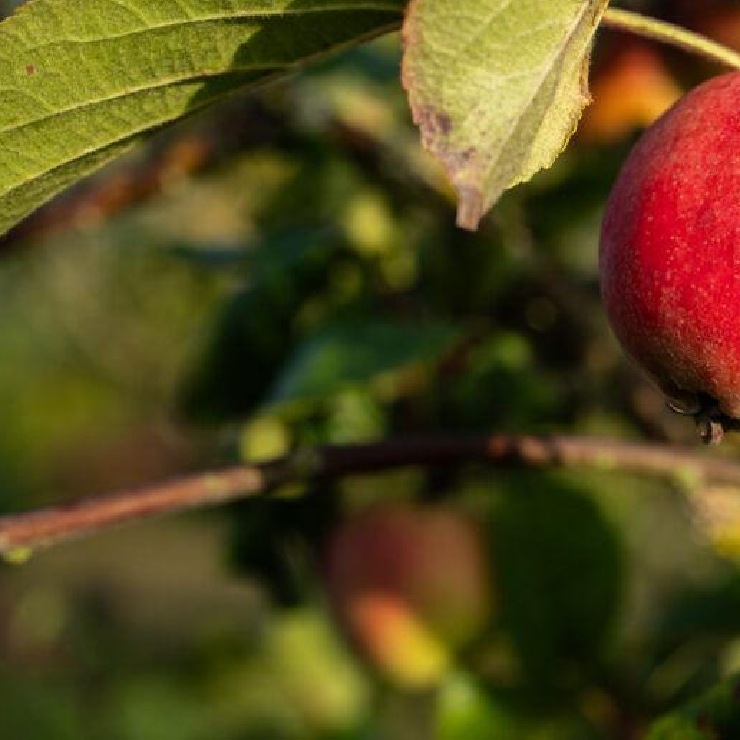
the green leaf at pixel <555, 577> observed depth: 44 cm.
